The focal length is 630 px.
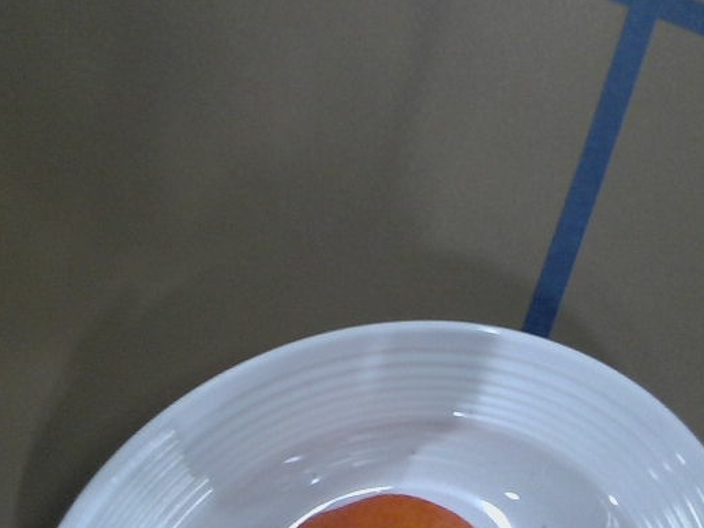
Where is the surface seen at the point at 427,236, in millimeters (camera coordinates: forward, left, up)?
(205, -24, 9)

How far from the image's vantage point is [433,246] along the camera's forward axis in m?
0.205

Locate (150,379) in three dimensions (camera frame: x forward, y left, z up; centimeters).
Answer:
(19.7, 6.3, -3.6)

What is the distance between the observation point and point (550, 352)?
0.175 metres

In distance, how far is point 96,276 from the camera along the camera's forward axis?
0.191 m

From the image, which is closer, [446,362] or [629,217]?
[446,362]

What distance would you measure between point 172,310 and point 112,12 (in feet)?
0.295

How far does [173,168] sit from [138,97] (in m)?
0.023

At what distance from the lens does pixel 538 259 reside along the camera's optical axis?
0.691ft

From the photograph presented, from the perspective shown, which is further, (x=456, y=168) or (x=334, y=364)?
(x=456, y=168)

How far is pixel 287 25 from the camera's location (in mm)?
192

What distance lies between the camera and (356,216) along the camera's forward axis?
0.201 metres

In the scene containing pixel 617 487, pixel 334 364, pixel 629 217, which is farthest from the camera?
pixel 629 217

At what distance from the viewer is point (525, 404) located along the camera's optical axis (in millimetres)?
180

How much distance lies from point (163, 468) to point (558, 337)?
0.433ft

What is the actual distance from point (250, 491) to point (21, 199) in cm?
10.9

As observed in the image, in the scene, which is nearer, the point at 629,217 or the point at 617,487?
the point at 617,487

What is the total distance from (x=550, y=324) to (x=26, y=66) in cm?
18.1

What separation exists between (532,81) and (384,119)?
0.163ft

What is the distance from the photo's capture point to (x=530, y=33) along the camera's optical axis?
20.2 cm

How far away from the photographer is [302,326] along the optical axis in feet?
0.662

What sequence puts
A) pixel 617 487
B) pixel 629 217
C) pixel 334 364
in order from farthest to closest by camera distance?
1. pixel 629 217
2. pixel 617 487
3. pixel 334 364

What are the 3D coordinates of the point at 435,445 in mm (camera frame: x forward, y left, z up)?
(186, -25, -53)
